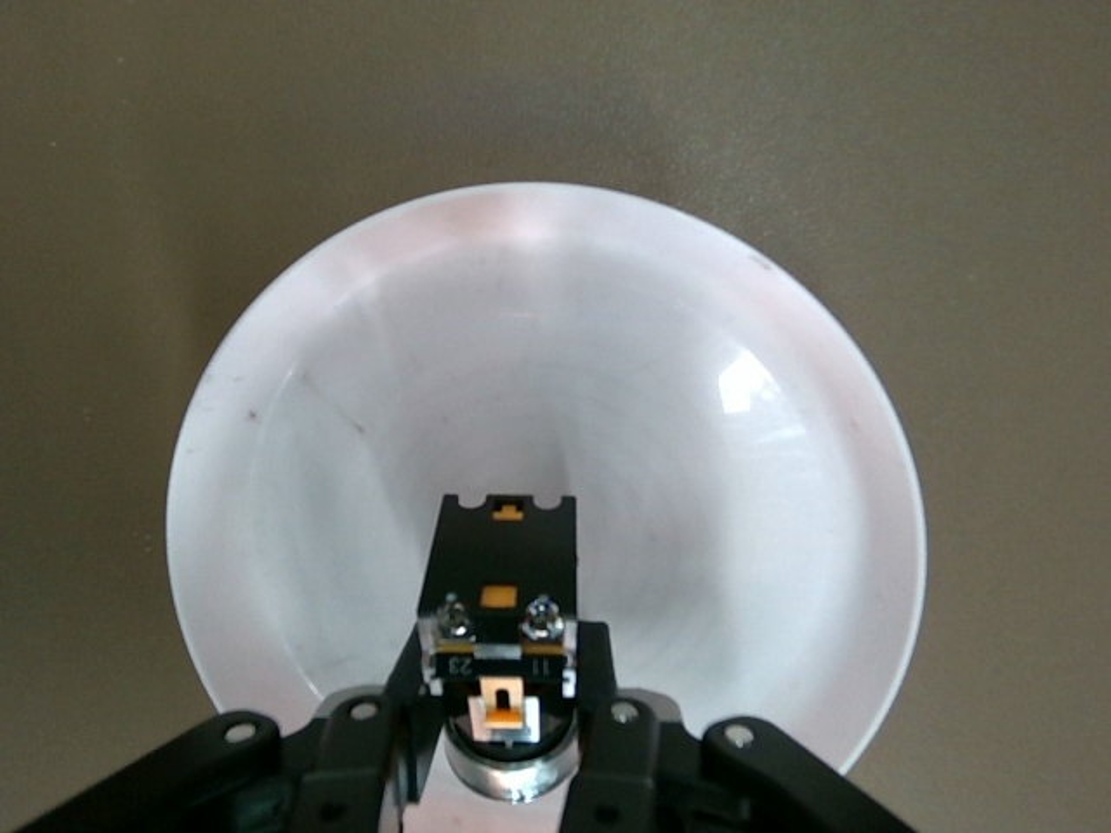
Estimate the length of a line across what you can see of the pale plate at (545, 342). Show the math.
Actual size ~ 17.7 cm
Edge pixels: (179, 441), (919, 492)
Apparent size = sqrt((919 - 179)**2 + (492 - 441)**2) = 742 px
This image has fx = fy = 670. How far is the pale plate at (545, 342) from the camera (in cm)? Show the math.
Distance = focal length * actual size / apparent size = 670 * 17.7 / 742 = 16.0 cm
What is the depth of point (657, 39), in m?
0.154
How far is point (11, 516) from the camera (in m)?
0.189
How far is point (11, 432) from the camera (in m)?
0.184
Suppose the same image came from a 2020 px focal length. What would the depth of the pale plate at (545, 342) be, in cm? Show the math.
Distance = focal length * actual size / apparent size = 2020 * 17.7 / 742 = 48.2 cm
